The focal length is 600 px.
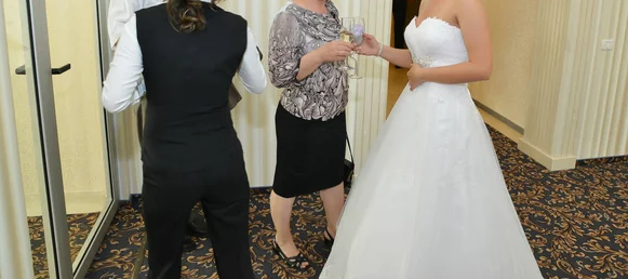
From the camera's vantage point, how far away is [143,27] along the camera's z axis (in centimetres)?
183

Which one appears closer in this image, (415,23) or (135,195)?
(415,23)

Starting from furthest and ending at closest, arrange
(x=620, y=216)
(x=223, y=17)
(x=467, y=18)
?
(x=620, y=216) → (x=467, y=18) → (x=223, y=17)

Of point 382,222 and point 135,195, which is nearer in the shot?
point 382,222

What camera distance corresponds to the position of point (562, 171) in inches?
178

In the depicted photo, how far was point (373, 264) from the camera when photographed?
252cm

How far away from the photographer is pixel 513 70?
5.66 meters

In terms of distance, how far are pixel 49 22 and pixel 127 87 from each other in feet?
3.12

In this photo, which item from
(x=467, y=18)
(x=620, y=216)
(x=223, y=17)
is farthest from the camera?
(x=620, y=216)

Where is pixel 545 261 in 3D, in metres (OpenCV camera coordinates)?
(1.23, 0.65, 3.17)

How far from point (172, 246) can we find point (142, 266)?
1.08 metres

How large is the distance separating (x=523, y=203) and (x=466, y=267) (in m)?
1.62

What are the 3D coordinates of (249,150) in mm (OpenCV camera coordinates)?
(-433, 76, 4006)

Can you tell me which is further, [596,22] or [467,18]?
[596,22]

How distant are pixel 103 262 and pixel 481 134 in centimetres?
203

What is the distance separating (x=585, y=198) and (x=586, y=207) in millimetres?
159

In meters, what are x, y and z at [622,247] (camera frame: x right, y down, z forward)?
(1.72, 0.60, 3.35)

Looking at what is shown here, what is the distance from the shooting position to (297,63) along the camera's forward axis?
8.69ft

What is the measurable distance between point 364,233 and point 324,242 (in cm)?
79

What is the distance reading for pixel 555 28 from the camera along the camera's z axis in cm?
436

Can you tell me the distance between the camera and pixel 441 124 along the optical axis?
2.56 m

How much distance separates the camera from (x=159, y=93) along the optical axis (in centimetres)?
192

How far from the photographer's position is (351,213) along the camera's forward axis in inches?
108
